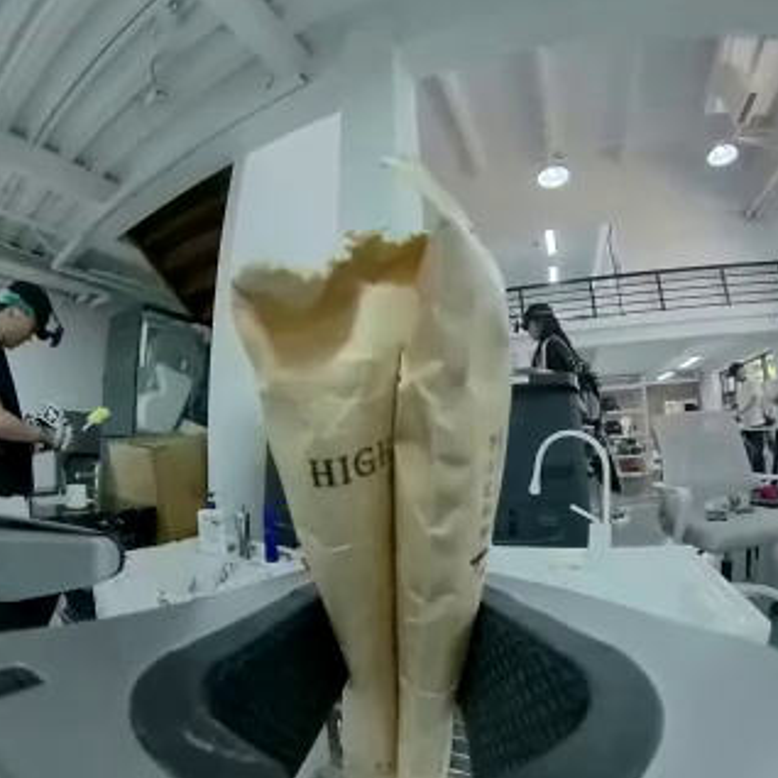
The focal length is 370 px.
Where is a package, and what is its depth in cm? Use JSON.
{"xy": [160, 470], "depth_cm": 141.6}
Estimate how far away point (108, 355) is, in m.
2.193
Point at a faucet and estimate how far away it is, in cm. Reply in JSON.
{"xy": [600, 537], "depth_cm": 83.8}
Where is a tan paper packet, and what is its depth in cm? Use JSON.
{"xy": [453, 387], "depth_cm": 6.2}
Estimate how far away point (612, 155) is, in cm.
477.1
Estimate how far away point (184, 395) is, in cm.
228.6
